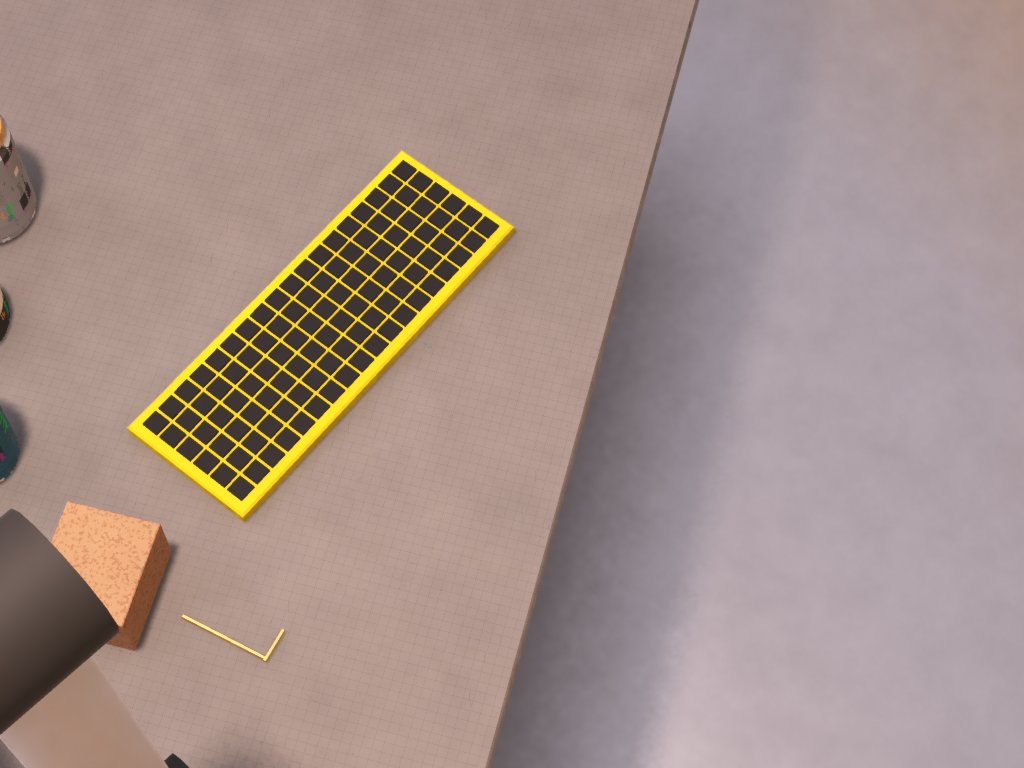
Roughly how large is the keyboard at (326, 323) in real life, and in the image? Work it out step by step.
Real span ≈ 35.7 cm
Edge pixels: (185, 475), (454, 186)
Apparent span = √((454 − 185)² + (475 − 186)²) = 395 px
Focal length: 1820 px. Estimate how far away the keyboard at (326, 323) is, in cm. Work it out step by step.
Distance = focal length × real span / apparent span = 1820 × 35.7 / 395 = 164.5 cm
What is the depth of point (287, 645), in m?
1.448
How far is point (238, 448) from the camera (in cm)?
150.7
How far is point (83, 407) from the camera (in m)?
1.541
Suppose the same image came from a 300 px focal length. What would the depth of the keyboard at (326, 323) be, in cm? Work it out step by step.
Distance = focal length × real span / apparent span = 300 × 35.7 / 395 = 27.1 cm
